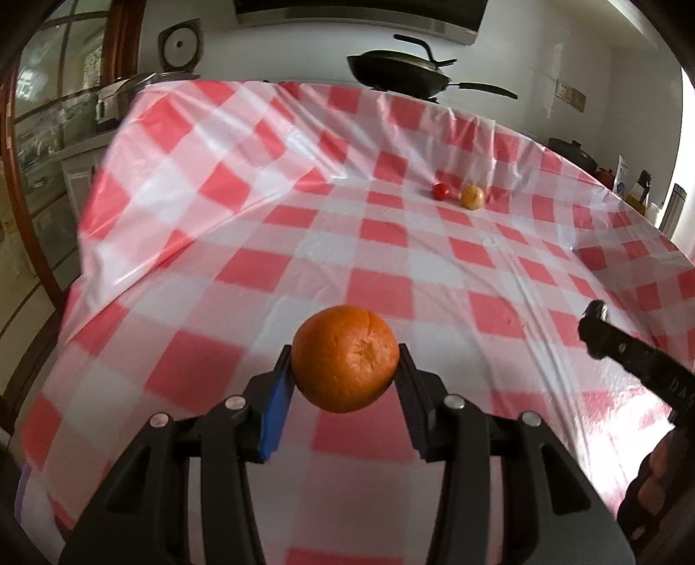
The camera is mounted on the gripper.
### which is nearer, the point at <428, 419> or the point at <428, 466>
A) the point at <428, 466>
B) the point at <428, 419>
B

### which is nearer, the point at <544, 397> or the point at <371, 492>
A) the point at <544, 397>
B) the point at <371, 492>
B

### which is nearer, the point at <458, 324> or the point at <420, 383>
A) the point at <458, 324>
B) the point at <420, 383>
B

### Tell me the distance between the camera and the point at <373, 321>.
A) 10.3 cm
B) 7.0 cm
A

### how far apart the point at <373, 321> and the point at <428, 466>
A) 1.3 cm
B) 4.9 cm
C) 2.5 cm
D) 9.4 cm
D

